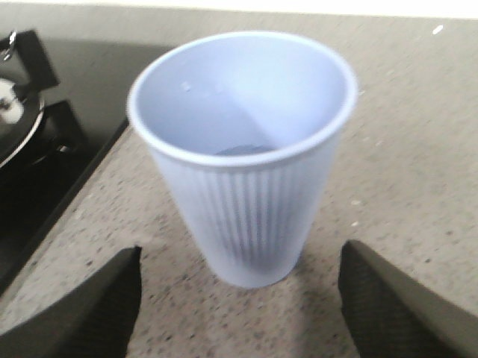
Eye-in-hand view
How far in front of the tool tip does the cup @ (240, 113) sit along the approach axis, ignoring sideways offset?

Approximately 75 mm.

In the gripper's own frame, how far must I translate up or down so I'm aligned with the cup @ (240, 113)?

Up by 35 mm.

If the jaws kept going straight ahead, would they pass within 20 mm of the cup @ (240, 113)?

No.

